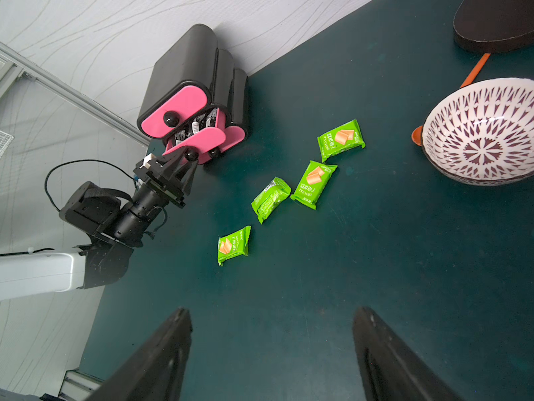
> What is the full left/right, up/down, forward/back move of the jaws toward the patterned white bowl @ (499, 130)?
26.7 cm right, 3.6 cm up and 20.3 cm forward.
